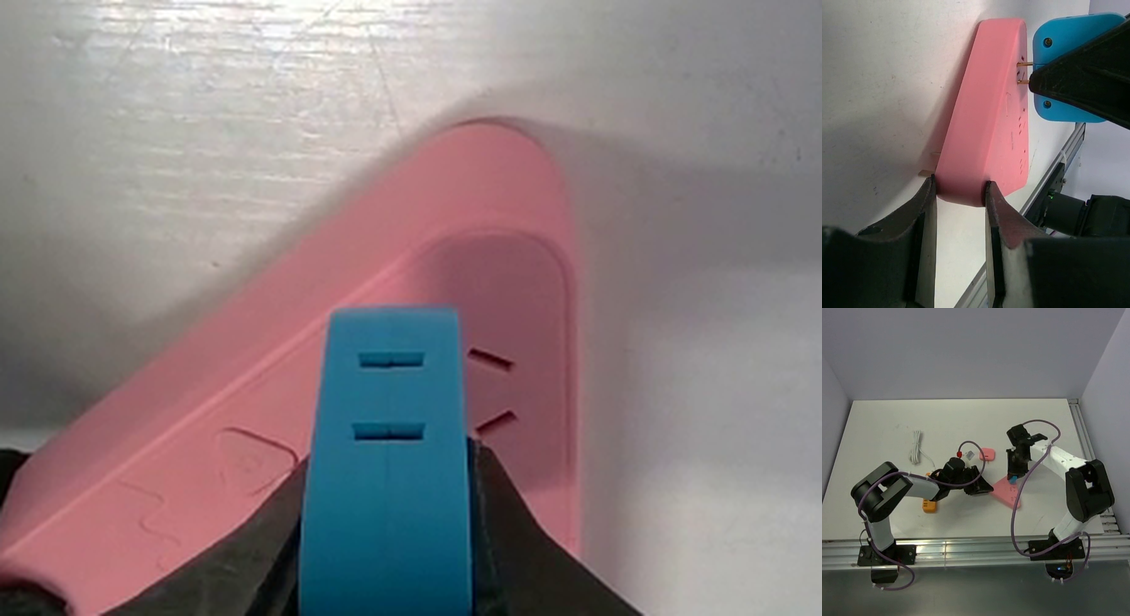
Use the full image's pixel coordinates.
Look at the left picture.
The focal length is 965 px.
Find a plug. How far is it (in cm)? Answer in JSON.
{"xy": [395, 597], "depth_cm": 8.8}
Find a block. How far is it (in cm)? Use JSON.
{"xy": [224, 438], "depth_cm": 16.0}
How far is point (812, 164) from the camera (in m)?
0.152
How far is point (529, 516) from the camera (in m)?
0.112
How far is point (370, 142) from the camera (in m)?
0.163
